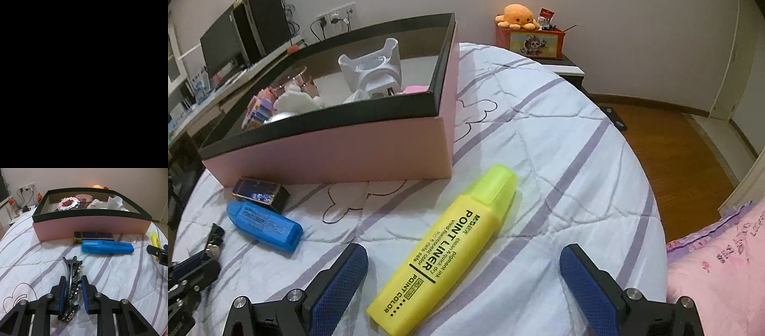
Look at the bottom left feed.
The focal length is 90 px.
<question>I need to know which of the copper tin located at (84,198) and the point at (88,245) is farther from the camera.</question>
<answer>The copper tin located at (84,198)</answer>
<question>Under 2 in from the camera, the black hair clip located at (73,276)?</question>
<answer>No</answer>
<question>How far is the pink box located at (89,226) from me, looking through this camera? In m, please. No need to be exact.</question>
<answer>About 0.16 m</answer>
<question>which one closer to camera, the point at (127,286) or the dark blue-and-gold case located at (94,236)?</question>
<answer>The point at (127,286)</answer>
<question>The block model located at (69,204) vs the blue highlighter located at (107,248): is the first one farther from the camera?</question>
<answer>Yes</answer>
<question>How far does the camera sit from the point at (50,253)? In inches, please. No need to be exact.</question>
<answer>About 6 in</answer>
